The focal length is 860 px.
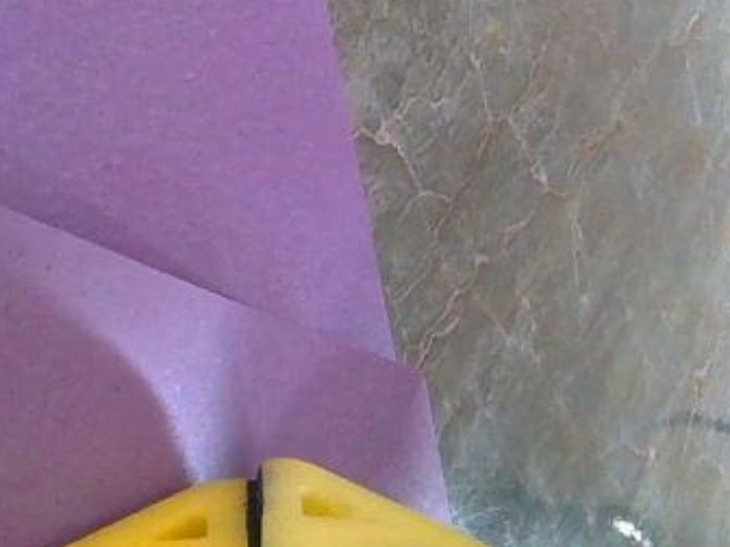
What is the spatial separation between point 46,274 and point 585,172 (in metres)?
0.12

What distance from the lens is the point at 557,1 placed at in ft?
0.51

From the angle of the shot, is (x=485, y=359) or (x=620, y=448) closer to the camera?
(x=485, y=359)

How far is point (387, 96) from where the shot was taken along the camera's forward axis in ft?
0.38

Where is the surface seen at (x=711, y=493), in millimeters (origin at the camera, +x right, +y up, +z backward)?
(97, -61, -260)

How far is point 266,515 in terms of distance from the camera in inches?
3.15

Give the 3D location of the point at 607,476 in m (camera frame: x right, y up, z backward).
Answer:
(0.051, -0.043, -0.194)

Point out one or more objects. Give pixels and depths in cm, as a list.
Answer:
- purple paper [9, 215]: 7.2 cm

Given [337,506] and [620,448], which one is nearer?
[337,506]

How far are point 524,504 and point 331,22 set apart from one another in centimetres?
9.7

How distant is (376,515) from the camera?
81 mm

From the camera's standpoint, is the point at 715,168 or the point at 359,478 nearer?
the point at 359,478

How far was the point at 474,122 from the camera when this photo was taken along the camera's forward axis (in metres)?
0.14

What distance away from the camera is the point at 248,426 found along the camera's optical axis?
9.8 centimetres

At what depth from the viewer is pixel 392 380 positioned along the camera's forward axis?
122 millimetres

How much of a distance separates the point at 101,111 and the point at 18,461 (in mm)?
33

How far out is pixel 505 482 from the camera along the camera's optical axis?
15.6cm

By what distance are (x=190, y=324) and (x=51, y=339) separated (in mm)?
17
